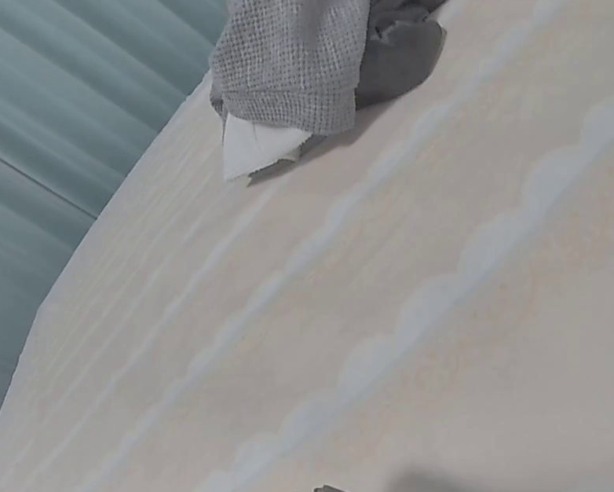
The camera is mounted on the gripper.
* **the point at (122, 128) or the point at (253, 1) farther away:** the point at (122, 128)
* **spatial distance the point at (235, 282) to the point at (102, 470):** 16.2 centimetres
* **the point at (216, 278) compared to the point at (341, 297), nearer:** the point at (341, 297)
* **farther from viewpoint the point at (102, 470) vs the point at (400, 204):** the point at (102, 470)
* **the point at (235, 282) z-depth:** 23.3 centimetres
* **Euclidean distance the point at (216, 278) to the point at (400, 204):** 13.6 centimetres
